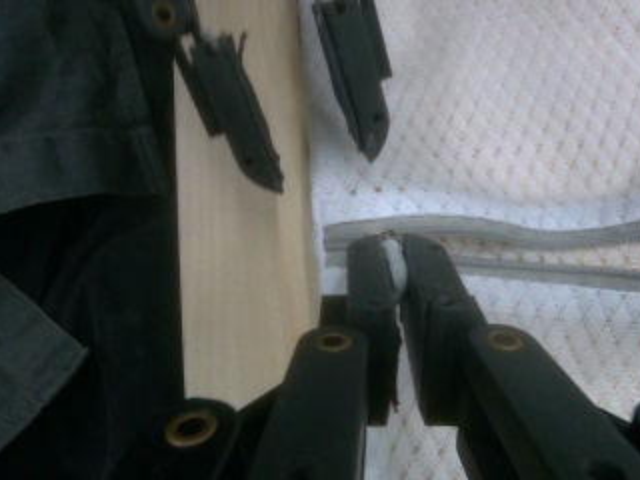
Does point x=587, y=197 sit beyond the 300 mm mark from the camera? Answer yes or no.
No

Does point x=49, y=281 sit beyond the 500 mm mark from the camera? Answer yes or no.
No

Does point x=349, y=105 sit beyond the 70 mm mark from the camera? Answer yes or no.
Yes

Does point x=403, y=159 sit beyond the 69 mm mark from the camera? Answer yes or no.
Yes

